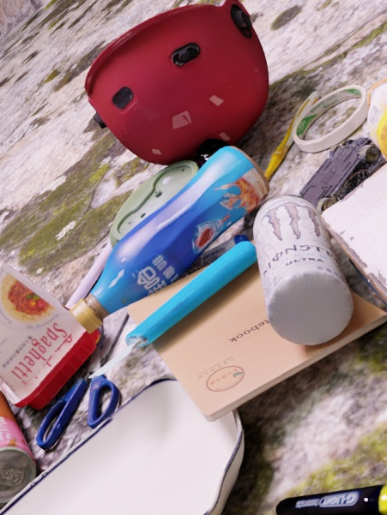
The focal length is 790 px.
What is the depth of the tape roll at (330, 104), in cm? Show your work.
Opposite edges: (296, 144), (366, 90)
Actual size across the line of sight ≈ 9.0 cm
Apparent size = sqrt((366 - 296)^2 + (144 - 90)^2) = 88 px
Distance from the camera = focal length * actual size / apparent size = 790 * 9.0 / 88 = 80.8 cm
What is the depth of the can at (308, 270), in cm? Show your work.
Opposite edges: (287, 195), (317, 345)
Actual size across the line of sight ≈ 11.4 cm
Apparent size = sqrt((317 - 287)^2 + (345 - 195)^2) = 153 px
Distance from the camera = focal length * actual size / apparent size = 790 * 11.4 / 153 = 58.9 cm
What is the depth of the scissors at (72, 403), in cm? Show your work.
Opposite edges: (41, 449), (110, 381)
Actual size across the line of sight ≈ 9.2 cm
Apparent size = sqrt((110 - 41)^2 + (449 - 381)^2) = 97 px
Distance from the camera = focal length * actual size / apparent size = 790 * 9.2 / 97 = 74.9 cm
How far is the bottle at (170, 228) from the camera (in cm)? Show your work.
Opposite edges: (81, 324), (255, 161)
Actual size across the line of sight ≈ 22.3 cm
Apparent size = sqrt((255 - 81)^2 + (324 - 161)^2) = 238 px
Distance from the camera = focal length * actual size / apparent size = 790 * 22.3 / 238 = 74.0 cm
